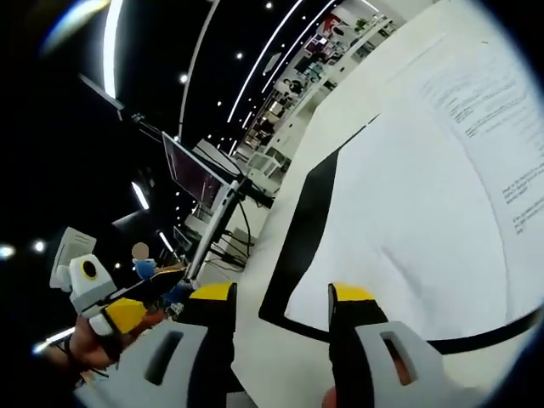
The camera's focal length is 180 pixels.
Question: Less than 200 millimeters from the camera: is that where the page at column 425, row 195 is? (yes/no)
Answer: yes

Question: checking depth order, the spot at column 379, row 121 or the spot at column 424, row 162 nearer the camera?
Answer: the spot at column 424, row 162

Question: Which is further into the scene, the spot at column 387, row 136 or the spot at column 425, row 218?
Answer: the spot at column 387, row 136

Question: how far away is the spot at column 305, row 297 from the camera in this shot
Answer: 176 millimeters

Question: From where this photo was taken, how far away is the spot at column 380, row 144?
Answer: 198 millimeters

Question: Camera distance of the spot at column 306, row 254?
Answer: 232 millimeters

Question: Calculate the distance from the spot at column 424, row 162 to the spot at column 387, row 136.
Answer: 91 millimeters

